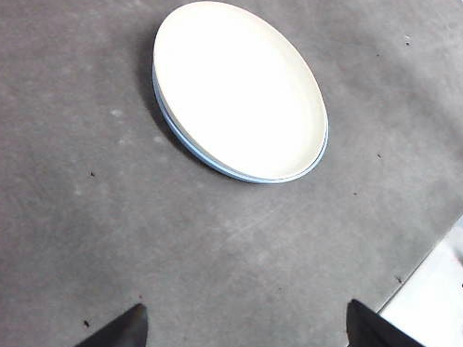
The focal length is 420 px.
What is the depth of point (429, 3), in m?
0.77
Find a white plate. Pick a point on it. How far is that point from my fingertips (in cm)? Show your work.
Where the fingertips would meet: at (252, 314), depth ≈ 12.3 cm
White plate: at (238, 93), depth ≈ 46.3 cm
Ahead = object depth - fingertip depth = 46.3 - 12.3 = 34.0 cm
Right of the fingertips ≈ -1.2 cm
Down from the fingertips ≈ -16.0 cm
Total distance = √(ahead² + right² + down²) = √(34.0² + (-1.2)² + (-16.0)²) = 37.6 cm
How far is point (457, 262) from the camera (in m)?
0.52
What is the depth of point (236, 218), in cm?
40.0
